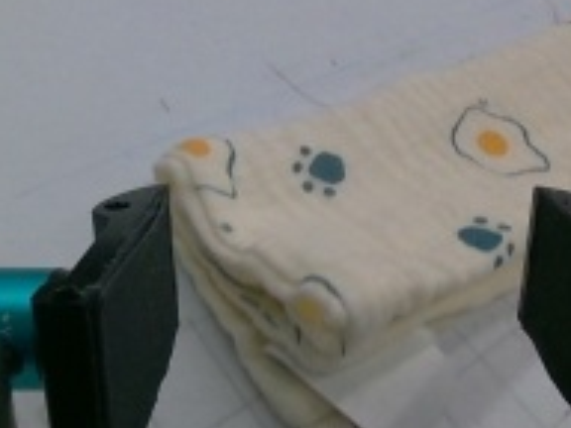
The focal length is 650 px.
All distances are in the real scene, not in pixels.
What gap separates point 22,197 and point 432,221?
109 millimetres

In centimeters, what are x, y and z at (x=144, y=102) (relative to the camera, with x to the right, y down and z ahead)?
(-4.5, -3.5, 20.4)

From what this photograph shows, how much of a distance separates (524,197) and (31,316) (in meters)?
0.138

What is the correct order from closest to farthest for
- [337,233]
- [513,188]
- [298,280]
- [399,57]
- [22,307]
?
[22,307], [298,280], [337,233], [513,188], [399,57]

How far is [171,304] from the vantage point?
10.1 cm

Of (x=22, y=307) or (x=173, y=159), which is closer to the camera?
(x=22, y=307)

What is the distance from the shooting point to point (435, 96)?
0.200 m

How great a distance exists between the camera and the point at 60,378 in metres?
0.073

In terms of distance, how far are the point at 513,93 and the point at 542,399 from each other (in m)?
0.097

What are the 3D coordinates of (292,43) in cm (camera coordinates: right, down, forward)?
(0.3, -6.3, 23.6)

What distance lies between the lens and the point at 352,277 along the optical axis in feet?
0.441

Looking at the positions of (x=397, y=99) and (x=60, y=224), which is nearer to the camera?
(x=60, y=224)

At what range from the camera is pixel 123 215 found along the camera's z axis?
93mm

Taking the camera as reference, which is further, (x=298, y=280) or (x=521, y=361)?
(x=521, y=361)

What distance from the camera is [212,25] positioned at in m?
0.234

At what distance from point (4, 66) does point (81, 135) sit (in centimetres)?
3.8

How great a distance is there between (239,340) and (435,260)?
50 mm

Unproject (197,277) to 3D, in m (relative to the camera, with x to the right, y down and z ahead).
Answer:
(-0.022, 0.016, 0.164)

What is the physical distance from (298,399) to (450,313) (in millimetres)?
44

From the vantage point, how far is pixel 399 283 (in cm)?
13.7

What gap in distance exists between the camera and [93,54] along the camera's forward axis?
213 millimetres

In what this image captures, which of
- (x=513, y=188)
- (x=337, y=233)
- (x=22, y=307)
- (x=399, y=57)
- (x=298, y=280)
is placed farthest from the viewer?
(x=399, y=57)

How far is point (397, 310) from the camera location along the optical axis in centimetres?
13.6
